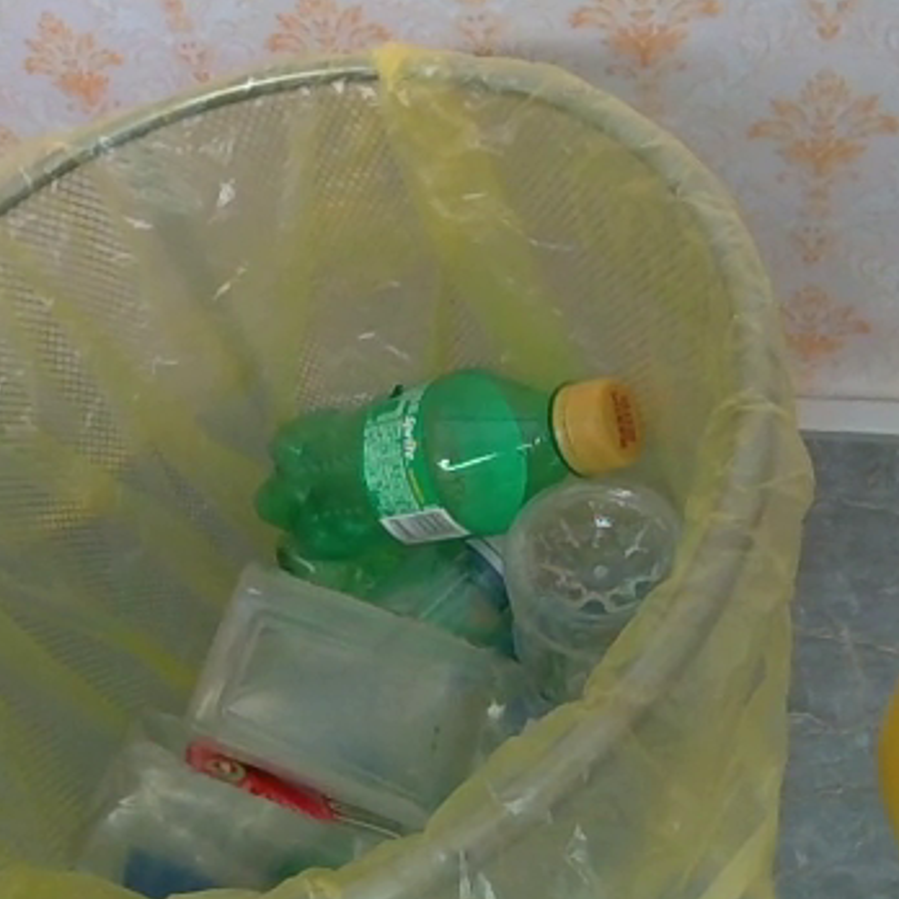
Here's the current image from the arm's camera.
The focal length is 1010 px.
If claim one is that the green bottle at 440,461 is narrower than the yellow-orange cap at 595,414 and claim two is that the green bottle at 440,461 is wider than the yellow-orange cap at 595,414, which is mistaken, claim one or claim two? claim one
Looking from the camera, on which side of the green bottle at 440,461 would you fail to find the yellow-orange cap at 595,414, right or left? left
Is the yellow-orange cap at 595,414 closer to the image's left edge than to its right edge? no
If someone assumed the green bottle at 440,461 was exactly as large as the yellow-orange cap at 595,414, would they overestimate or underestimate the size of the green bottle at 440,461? underestimate
